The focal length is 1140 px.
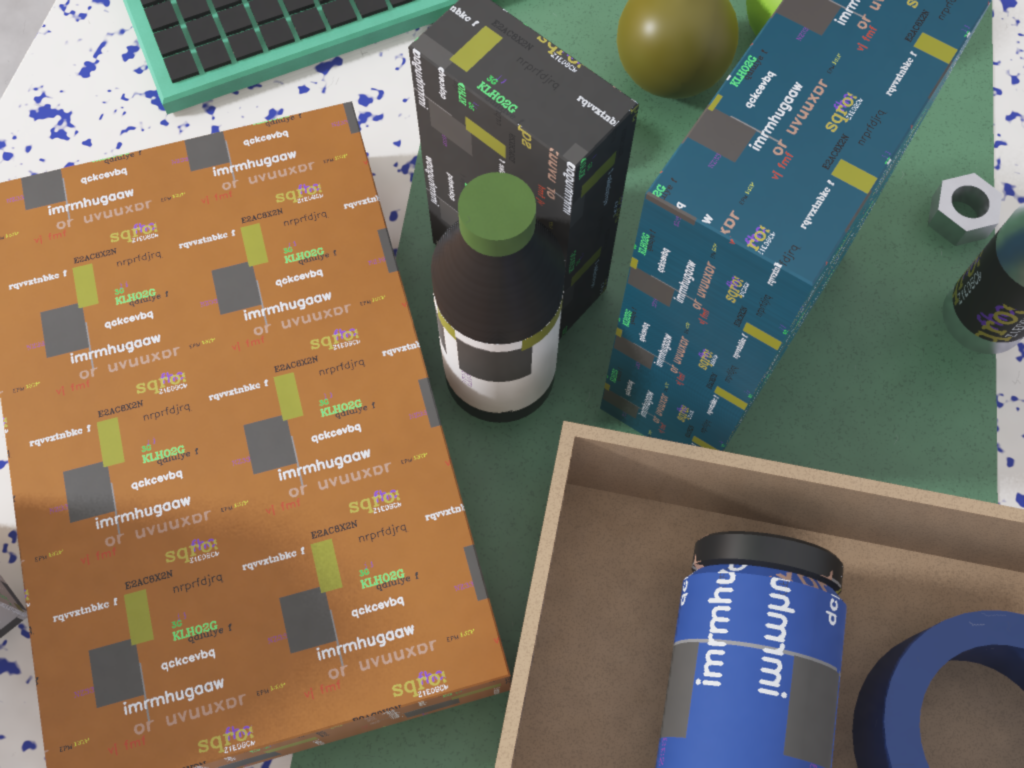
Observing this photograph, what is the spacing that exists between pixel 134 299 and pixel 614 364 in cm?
23.2

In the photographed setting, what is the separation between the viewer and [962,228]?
23.80 inches

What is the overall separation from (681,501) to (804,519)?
0.192ft

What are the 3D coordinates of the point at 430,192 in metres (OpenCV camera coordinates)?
(-0.041, -0.095, 0.566)

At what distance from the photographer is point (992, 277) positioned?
21.46 inches

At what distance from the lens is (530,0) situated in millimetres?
680

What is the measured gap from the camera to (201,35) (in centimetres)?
64.9

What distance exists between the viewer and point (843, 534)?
1.810 ft

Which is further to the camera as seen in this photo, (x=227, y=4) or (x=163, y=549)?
(x=227, y=4)

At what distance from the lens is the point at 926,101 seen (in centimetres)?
40.1

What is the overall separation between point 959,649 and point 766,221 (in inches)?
8.91

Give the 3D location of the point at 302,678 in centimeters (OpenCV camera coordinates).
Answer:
(-8.9, 12.5, 48.2)

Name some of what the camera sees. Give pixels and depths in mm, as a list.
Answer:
- bottle (498, 300): 463 mm
- jar (755, 656): 465 mm

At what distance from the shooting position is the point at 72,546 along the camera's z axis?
1.650 feet

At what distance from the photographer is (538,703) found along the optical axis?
0.527 metres

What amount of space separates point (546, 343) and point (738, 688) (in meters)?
0.168

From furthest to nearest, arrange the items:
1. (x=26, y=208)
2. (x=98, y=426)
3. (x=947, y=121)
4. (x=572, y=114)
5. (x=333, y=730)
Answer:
1. (x=947, y=121)
2. (x=26, y=208)
3. (x=98, y=426)
4. (x=333, y=730)
5. (x=572, y=114)

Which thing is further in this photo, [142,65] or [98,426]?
[142,65]
